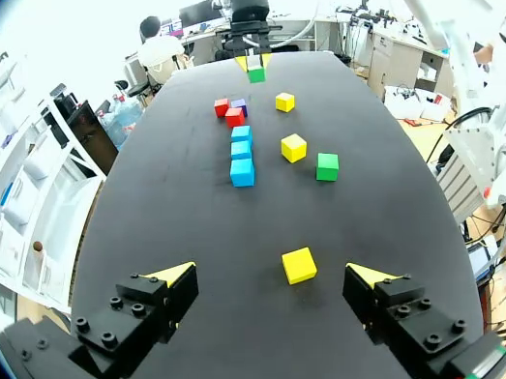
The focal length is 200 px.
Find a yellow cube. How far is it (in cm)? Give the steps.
Position in the image: (300, 267)
Endpoints: (285, 270), (313, 261)
Size in the image = √((313 − 285)² + (270 − 261)²) = 29 px
Real size ≈ 3.1 cm
Distance = focal length × real size / size in the image = 200 × 3.1 / 29 = 21.4 cm
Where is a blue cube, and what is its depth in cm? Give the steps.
Position in the image: (242, 168)
Endpoints: (241, 160), (243, 186)
Size in the image = √((243 − 241)² + (186 − 160)²) = 26 px
Real size ≈ 3.9 cm
Distance = focal length × real size / size in the image = 200 × 3.9 / 26 = 30.0 cm
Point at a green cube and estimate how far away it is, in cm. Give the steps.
Position in the image: (328, 167)
Endpoints: (327, 154), (327, 180)
Size in the image = 180 − 154 = 26 px
Real size ≈ 3.9 cm
Distance = focal length × real size / size in the image = 200 × 3.9 / 26 = 30.0 cm
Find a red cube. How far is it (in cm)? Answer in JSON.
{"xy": [235, 119], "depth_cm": 38.5}
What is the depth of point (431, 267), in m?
0.202
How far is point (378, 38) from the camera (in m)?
1.372
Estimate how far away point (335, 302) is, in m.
0.200
